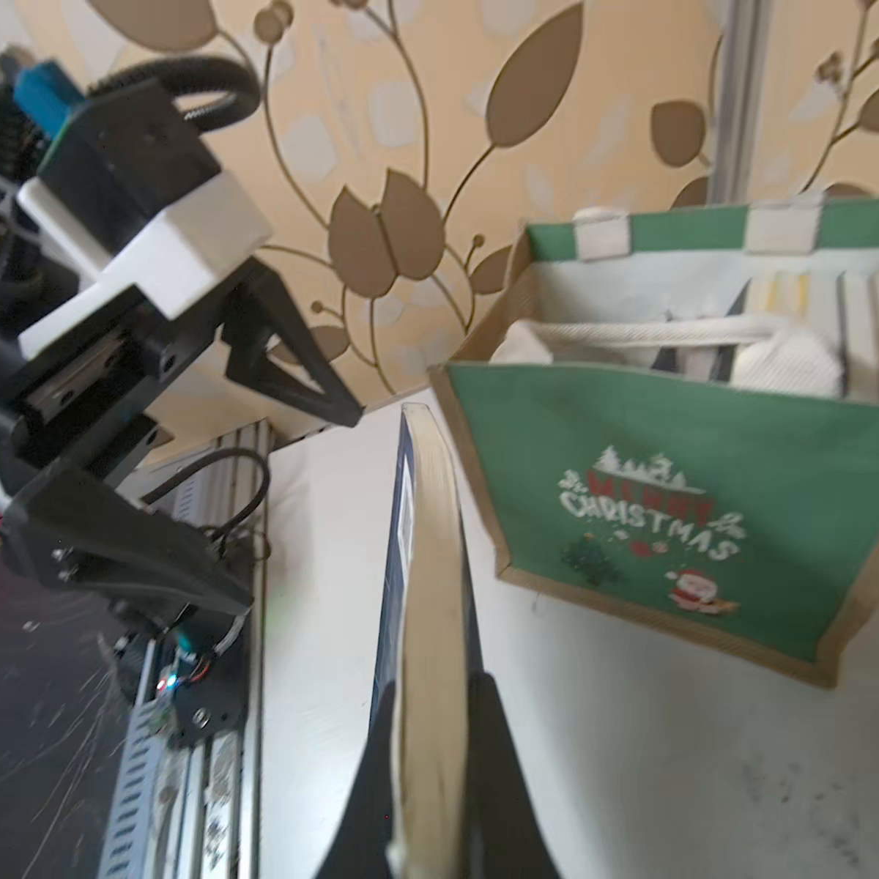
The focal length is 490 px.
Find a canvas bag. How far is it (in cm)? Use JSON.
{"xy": [728, 514], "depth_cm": 29.1}
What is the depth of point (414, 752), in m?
0.07
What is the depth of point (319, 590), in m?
0.52
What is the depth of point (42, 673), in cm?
54.4
